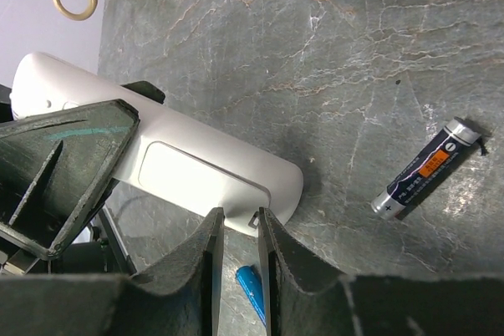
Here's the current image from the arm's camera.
Question: Is 30 mm more than the distance from the fingertips to the blue battery at (x=252, y=285)?
Options: Yes | No
Answer: No

Question: Could you work out how far sideways the hand must move to line up with the black-and-orange battery at (x=456, y=136)?
Options: 68 mm right | 68 mm left
Answer: 68 mm right

Question: What depth does the camera see the black-and-orange battery at (x=456, y=136) at?
Options: 101 mm | 211 mm | 48 mm | 23 mm
Answer: 101 mm

